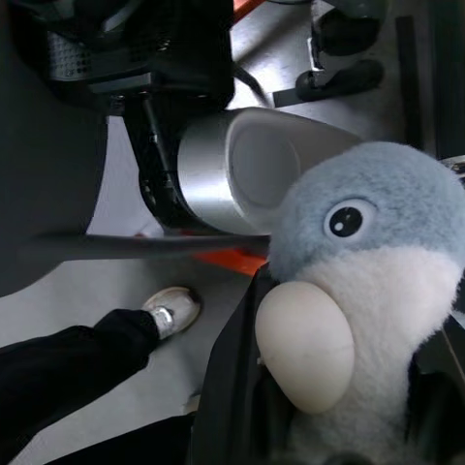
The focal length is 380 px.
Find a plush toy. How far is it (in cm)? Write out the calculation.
Pixel: (374, 236)
Edges: (282, 283), (439, 327)
Size in pixels = √((439 − 282)² + (327 − 283)²) = 163 px
Physical size ≈ 2.9 cm
Distance = focal length × physical size ÷ size in pixels = 380 × 2.9 ÷ 163 = 6.8 cm
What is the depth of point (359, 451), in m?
0.065
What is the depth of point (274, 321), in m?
0.063
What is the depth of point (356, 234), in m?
0.068
